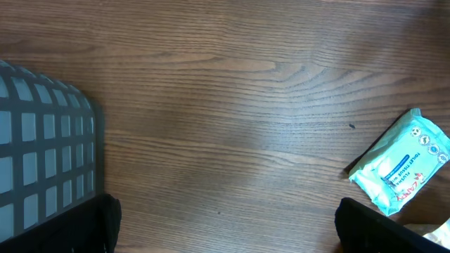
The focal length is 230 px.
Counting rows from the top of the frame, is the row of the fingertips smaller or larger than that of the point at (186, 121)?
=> larger
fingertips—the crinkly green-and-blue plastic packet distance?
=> 29.0 cm
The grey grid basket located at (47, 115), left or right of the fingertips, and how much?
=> 16.7 cm left
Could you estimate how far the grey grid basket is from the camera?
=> 21.2 cm
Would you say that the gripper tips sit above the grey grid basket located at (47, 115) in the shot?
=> no
